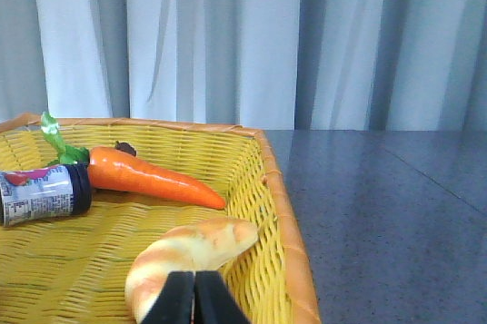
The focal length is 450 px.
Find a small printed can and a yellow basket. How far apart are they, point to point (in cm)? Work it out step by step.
Small printed can: at (54, 191), depth ≈ 39.1 cm
Yellow basket: at (60, 318), depth ≈ 28.5 cm
Gap in the image plane ≈ 9.0 cm
Depth gap = 39.1 − 28.5 = 10.6 cm
Straight-line distance = √(gap in the image plane² + depth gap²) = √(9.0² + 10.6²) = 13.9 cm
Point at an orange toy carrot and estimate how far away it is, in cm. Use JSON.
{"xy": [114, 169], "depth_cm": 42.8}
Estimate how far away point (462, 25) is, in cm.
69.2
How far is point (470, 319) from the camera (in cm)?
30.0
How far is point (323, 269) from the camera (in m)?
0.36
